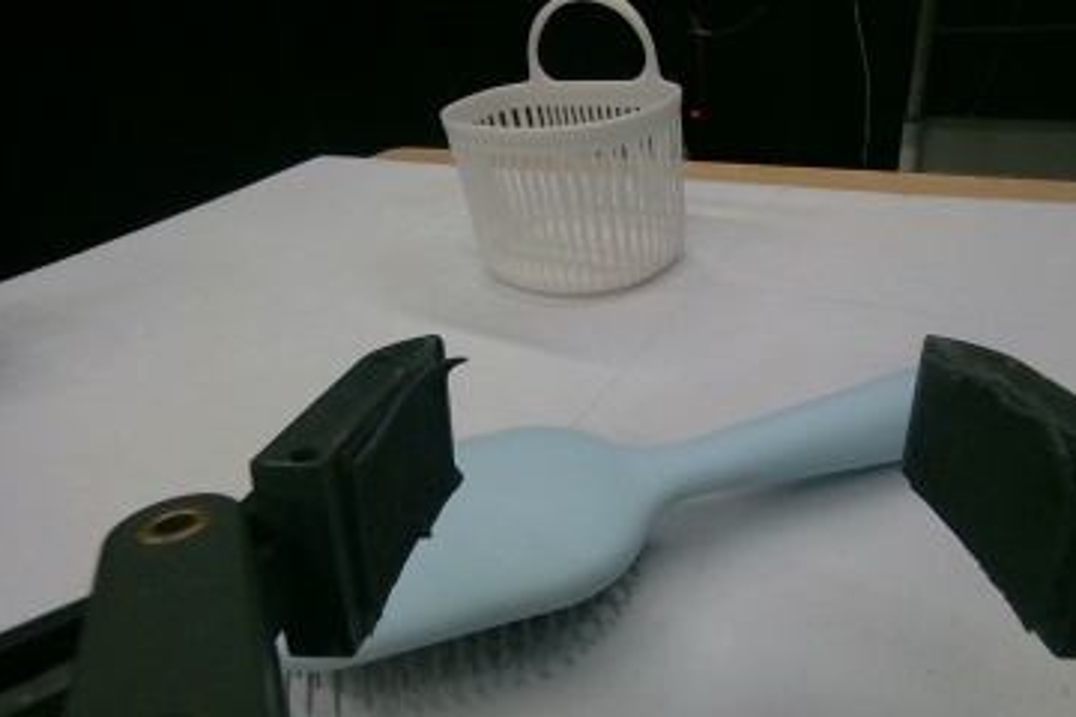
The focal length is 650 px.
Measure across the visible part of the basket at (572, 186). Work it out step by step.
Physical span ≈ 12.3 cm
Edges: (460, 183), (680, 117)
Span in pixels = sqrt((680 - 460)^2 + (183 - 117)^2) = 230 px
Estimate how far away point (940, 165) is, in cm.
156.8
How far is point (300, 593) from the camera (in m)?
0.071
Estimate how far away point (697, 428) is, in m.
0.255
